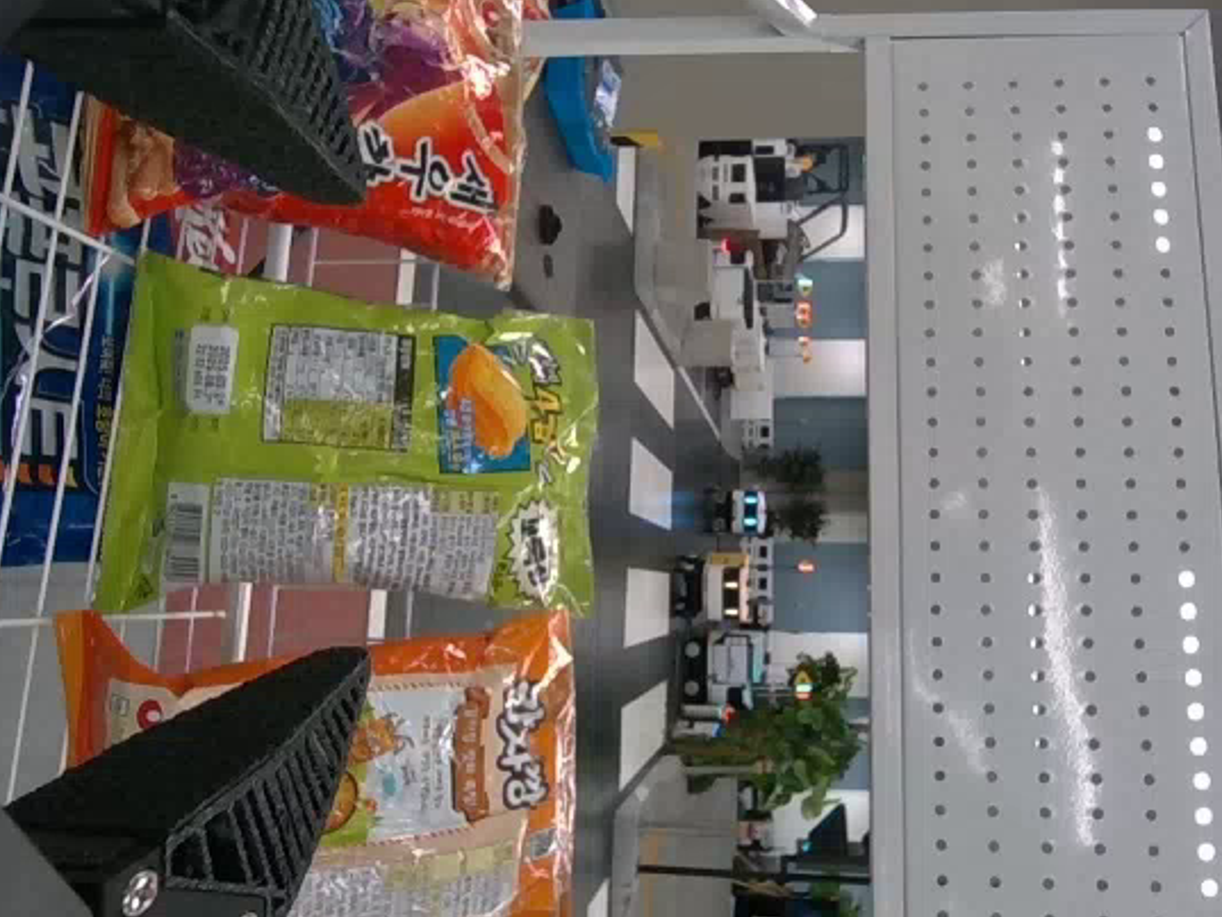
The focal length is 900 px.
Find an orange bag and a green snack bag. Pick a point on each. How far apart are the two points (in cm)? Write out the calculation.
Orange bag: at (451, 824), depth ≈ 39.9 cm
Green snack bag: at (315, 438), depth ≈ 41.1 cm
Difference in the image plane ≈ 18.6 cm
Depth difference = 41.1 - 39.9 = 1.2 cm
Distance = √(difference in the image plane² + depth difference²) = √(18.6² + 1.2²) = 18.6 cm
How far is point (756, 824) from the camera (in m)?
7.186
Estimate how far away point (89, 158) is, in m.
0.384
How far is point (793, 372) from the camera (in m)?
8.154
